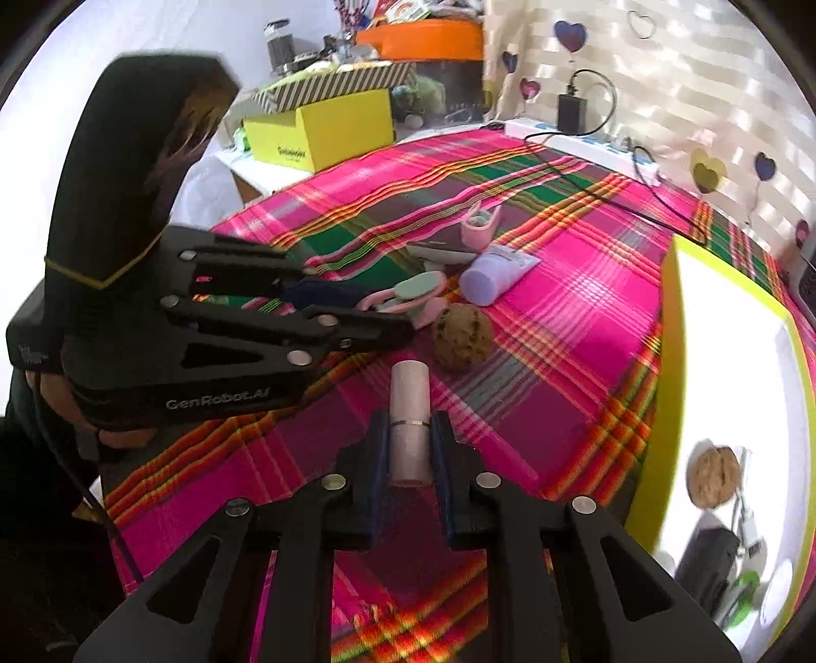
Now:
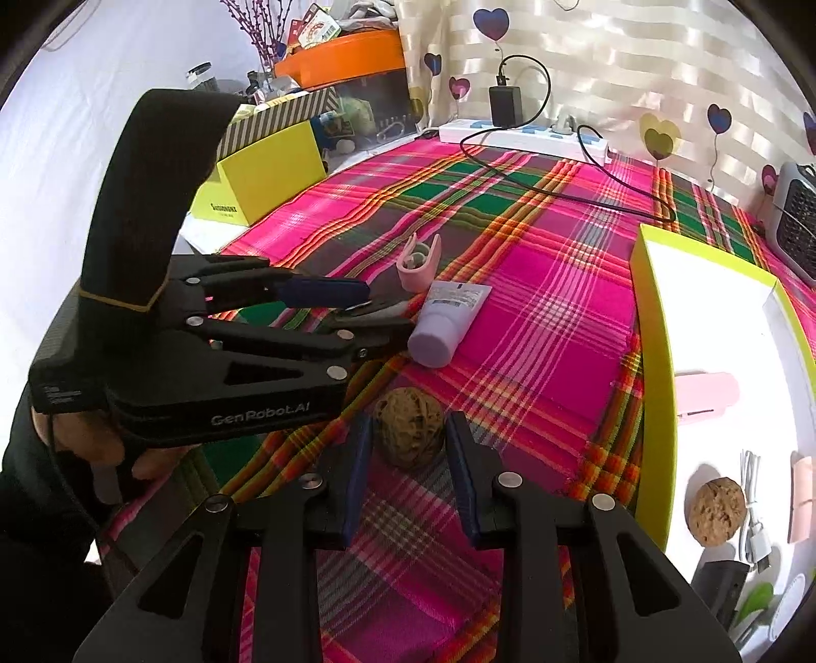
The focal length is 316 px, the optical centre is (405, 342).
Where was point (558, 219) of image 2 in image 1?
[604, 219]
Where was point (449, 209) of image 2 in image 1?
[508, 191]
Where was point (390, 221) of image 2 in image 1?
[454, 190]
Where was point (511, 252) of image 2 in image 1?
[559, 235]
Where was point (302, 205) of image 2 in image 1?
[370, 163]
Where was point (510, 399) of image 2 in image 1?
[547, 345]
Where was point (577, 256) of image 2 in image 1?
[615, 251]
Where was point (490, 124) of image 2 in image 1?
[554, 127]
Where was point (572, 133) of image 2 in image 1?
[628, 151]
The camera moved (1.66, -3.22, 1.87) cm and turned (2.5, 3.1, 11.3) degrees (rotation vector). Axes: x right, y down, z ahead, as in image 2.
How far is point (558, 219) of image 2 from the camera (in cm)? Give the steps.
Match in image 1: (604, 219)
Lens distortion: too large to triangulate
Depth by eye: about 22.8 cm
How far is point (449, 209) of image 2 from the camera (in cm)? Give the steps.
Match in image 1: (508, 191)
Lens distortion: too large to triangulate
Depth by eye: about 26.1 cm
